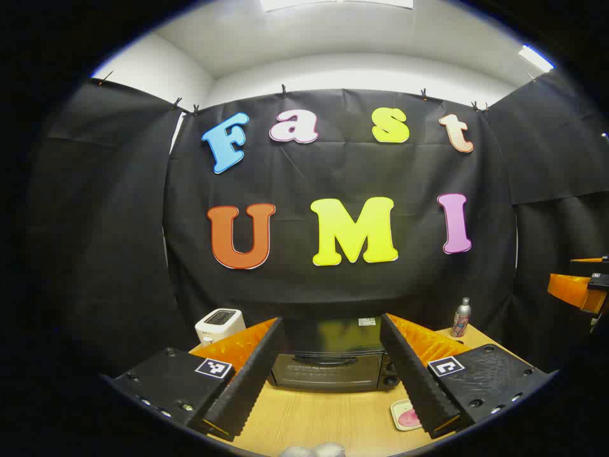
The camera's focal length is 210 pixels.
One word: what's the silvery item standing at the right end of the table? Bottle
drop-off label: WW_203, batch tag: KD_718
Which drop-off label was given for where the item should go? The drop-off label is WW_203.
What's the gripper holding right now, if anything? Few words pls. Nothing, it's empty.
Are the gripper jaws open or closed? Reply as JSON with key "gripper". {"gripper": "open"}
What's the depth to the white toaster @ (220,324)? 52.6 cm
